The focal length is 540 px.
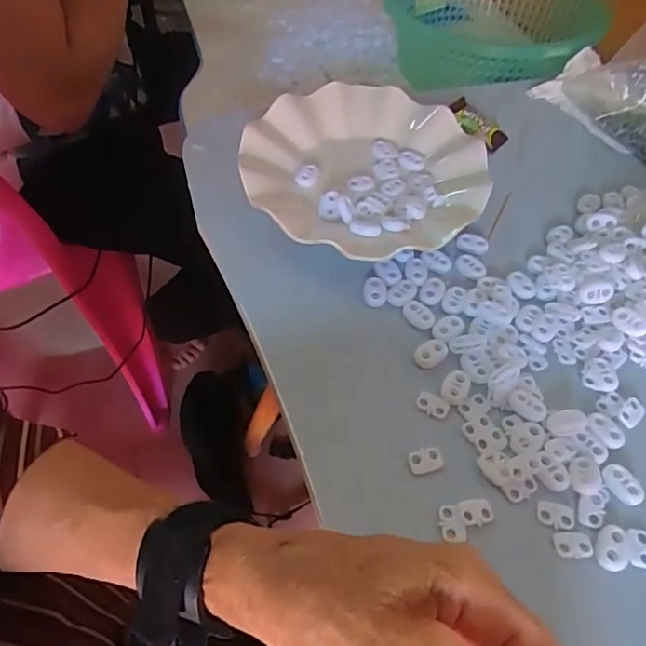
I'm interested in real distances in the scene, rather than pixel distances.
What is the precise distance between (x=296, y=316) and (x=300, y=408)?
97 millimetres

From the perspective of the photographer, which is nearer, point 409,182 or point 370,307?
point 370,307

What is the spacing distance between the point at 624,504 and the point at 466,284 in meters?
0.156

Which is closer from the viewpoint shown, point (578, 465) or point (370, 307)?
point (578, 465)

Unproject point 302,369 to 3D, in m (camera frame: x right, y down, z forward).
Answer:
(-0.015, 0.034, 0.397)

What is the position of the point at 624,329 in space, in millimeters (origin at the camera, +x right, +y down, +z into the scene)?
(188, 4, 337)

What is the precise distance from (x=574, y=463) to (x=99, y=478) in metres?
0.241

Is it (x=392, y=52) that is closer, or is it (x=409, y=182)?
(x=409, y=182)

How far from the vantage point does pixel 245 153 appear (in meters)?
0.404

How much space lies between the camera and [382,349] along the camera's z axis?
0.375 m

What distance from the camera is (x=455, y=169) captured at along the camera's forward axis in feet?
1.332

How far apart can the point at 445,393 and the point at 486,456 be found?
4.1 cm

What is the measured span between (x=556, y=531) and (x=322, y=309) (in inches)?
7.25

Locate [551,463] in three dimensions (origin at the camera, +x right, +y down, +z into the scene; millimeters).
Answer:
(121, 74, 286)

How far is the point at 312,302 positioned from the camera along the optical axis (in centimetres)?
35.7

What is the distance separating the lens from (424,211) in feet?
1.247

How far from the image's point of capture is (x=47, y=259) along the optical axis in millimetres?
752

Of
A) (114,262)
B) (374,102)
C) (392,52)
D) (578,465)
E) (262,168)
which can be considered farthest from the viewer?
(114,262)

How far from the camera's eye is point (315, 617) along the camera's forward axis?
17.5cm

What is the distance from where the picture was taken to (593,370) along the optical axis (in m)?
0.325

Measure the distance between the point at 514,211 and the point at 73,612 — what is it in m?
0.397

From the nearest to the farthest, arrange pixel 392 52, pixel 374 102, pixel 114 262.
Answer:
pixel 374 102 < pixel 392 52 < pixel 114 262

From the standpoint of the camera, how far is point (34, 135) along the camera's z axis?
2.232 ft
